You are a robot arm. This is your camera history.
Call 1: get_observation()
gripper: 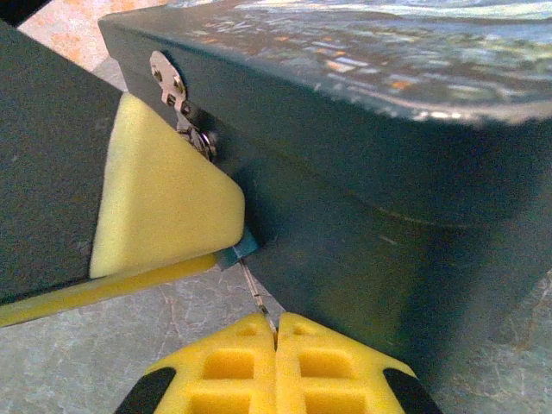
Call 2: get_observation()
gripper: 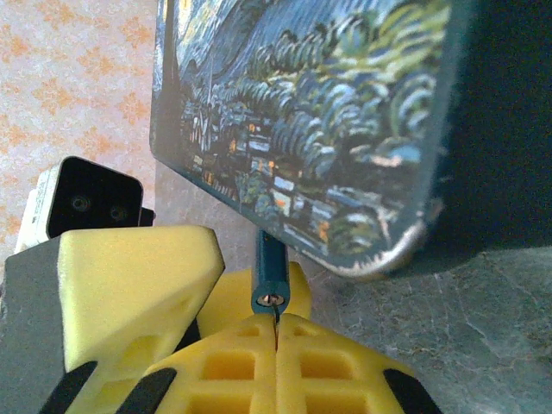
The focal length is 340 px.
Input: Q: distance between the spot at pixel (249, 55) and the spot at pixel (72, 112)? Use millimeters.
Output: 629 mm
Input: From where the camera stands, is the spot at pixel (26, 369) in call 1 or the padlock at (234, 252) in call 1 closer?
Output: The padlock at (234, 252) in call 1
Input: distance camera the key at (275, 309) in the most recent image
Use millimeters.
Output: 96 mm
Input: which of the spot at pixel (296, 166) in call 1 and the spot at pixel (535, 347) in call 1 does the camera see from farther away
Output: The spot at pixel (535, 347) in call 1
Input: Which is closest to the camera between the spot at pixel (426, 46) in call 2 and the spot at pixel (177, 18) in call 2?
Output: The spot at pixel (426, 46) in call 2
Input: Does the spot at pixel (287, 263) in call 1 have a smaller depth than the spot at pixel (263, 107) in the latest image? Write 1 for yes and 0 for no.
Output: 0
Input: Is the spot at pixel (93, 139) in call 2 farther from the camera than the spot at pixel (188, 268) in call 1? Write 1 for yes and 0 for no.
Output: 1
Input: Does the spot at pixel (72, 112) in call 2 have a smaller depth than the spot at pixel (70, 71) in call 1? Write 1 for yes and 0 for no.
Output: 0
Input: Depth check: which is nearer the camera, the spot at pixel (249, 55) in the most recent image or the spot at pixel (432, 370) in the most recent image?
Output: The spot at pixel (249, 55) in the most recent image
